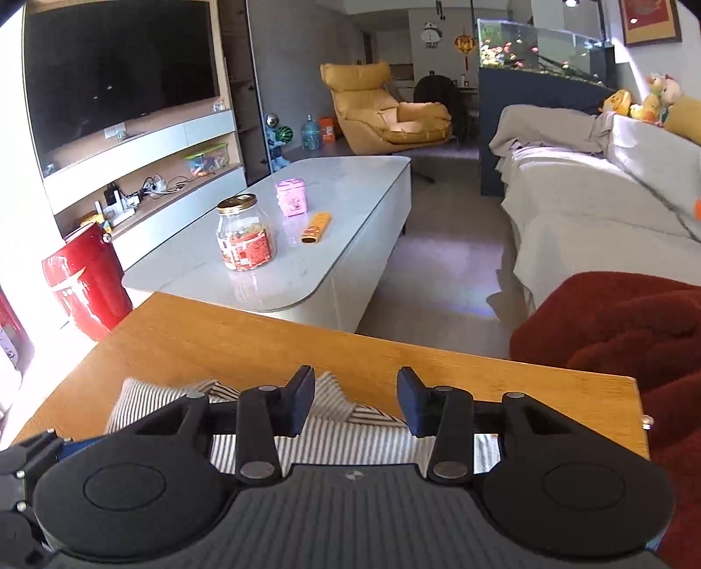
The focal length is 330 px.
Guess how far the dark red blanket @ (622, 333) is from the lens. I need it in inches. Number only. 12.3
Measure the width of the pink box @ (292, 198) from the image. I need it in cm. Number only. 7.8
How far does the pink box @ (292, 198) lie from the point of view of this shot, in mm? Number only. 862
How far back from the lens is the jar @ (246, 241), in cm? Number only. 63.1
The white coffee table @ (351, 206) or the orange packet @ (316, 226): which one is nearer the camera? orange packet
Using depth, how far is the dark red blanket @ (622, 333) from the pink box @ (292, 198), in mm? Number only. 816
